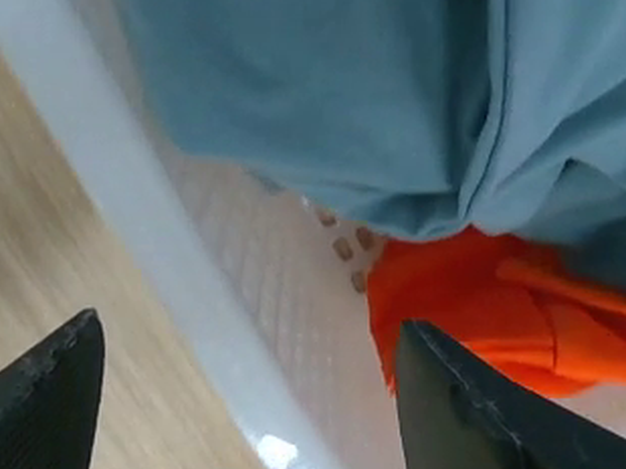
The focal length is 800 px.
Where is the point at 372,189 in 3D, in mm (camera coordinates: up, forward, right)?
(11, 198, 15)

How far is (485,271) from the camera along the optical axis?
25.6cm

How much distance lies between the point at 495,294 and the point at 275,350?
81mm

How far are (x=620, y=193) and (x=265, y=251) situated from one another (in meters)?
0.111

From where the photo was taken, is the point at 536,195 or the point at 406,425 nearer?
the point at 406,425

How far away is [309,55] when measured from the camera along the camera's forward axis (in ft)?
0.574

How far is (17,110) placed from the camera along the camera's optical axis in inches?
10.53

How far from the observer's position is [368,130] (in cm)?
18.4

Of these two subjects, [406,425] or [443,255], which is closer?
[406,425]

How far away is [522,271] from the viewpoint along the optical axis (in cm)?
25.1

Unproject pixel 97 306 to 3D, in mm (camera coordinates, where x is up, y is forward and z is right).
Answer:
(-27, 294, -81)

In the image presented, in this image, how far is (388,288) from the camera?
255 millimetres

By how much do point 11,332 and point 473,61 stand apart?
7.84 inches

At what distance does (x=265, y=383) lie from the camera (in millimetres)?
202

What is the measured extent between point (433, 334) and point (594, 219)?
13.5 centimetres

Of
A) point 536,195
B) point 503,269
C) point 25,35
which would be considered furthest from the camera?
point 503,269

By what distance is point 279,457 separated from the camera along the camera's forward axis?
0.208 meters

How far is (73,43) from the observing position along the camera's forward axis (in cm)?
16.9

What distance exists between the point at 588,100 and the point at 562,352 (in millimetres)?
77

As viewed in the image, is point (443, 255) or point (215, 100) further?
point (443, 255)

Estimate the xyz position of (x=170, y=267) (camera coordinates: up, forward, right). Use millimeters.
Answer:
(-8, 188, -34)

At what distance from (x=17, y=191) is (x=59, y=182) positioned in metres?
0.015

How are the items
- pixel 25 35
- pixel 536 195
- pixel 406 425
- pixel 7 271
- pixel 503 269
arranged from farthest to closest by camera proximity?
pixel 7 271 > pixel 503 269 > pixel 536 195 > pixel 25 35 > pixel 406 425
